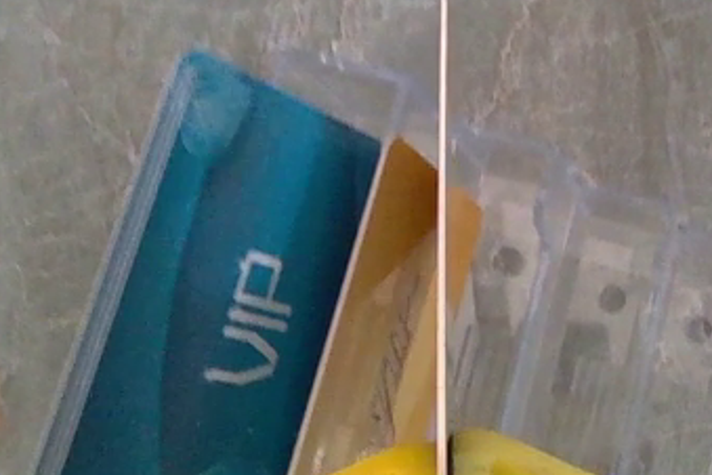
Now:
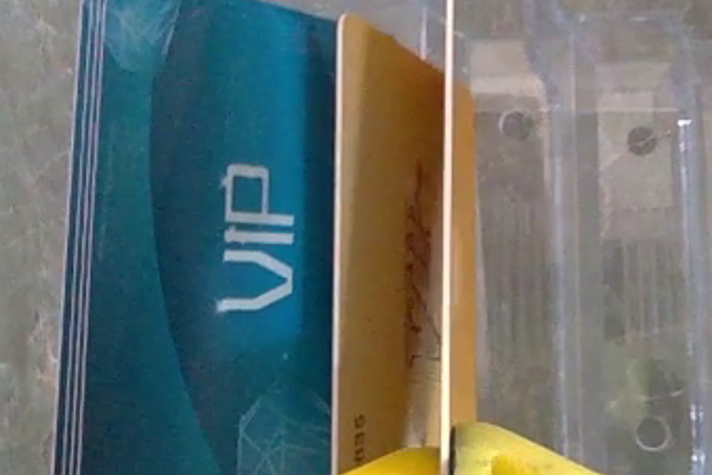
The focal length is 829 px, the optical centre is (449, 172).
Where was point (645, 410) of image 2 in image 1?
out of view
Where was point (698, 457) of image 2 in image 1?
out of view
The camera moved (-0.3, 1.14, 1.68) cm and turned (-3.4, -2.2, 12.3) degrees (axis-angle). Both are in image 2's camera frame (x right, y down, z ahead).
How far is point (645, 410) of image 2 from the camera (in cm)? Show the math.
Match in image 1: out of view, so can't triangulate
Depth by eye ~ 19.3 cm
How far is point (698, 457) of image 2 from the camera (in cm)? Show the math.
Match in image 1: out of view, so can't triangulate
Depth by eye ~ 18.9 cm
